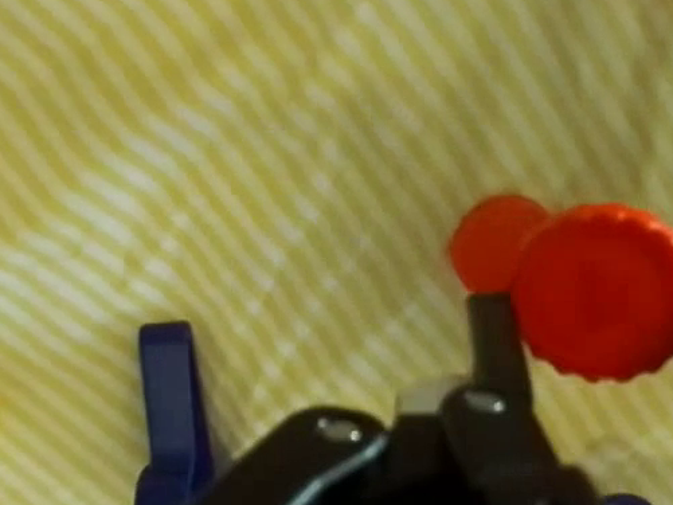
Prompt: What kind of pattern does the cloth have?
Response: Yellow and whitish stripes.

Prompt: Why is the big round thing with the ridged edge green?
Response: It's red, not green.

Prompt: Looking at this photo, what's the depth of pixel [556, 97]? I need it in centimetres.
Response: 24.9 cm.

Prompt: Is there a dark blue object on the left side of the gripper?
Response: Yes, there is.

